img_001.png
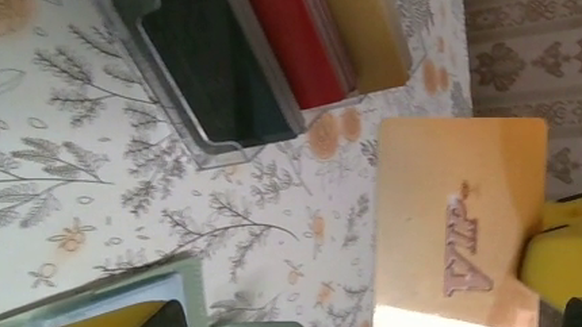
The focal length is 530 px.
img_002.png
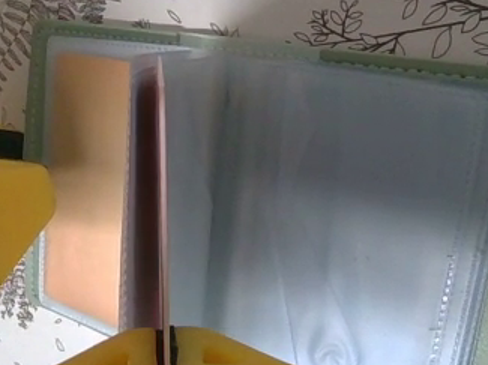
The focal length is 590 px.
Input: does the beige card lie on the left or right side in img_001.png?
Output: right
